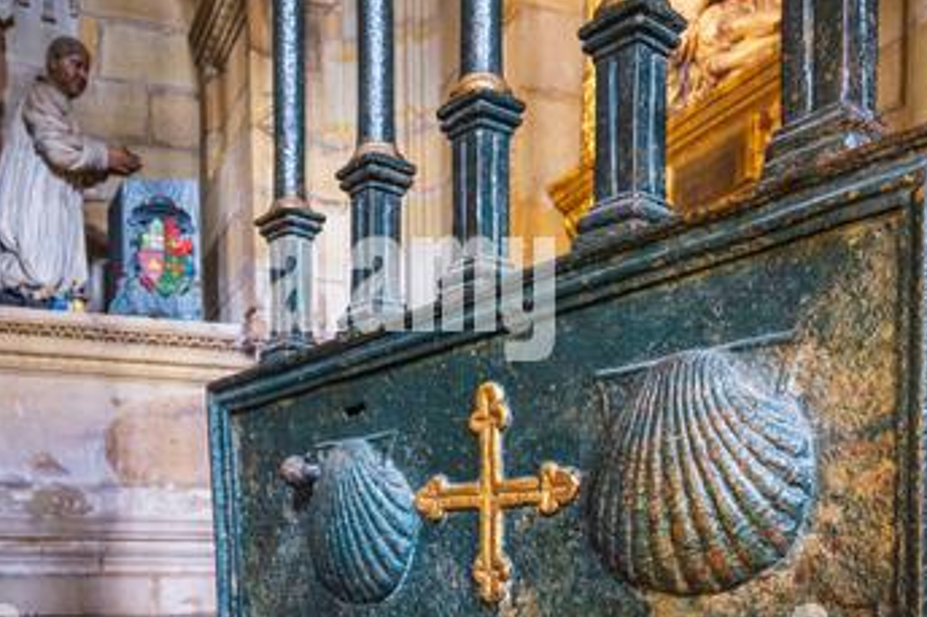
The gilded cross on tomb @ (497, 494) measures 0.2 m across.
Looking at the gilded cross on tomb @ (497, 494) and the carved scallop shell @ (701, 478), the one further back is the gilded cross on tomb.
